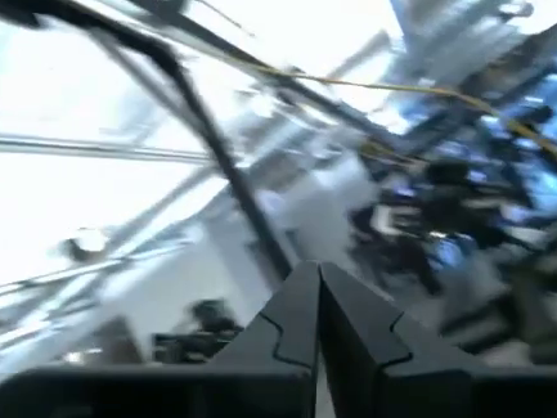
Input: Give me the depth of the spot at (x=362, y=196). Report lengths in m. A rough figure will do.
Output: 5.24 metres
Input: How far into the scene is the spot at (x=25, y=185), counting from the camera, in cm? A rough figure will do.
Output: 335 centimetres
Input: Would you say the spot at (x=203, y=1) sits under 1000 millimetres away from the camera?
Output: nope
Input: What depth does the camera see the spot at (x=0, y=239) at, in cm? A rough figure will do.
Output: 359 centimetres
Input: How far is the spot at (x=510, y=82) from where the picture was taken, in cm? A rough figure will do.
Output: 492 centimetres
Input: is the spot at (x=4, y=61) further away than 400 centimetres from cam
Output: nope
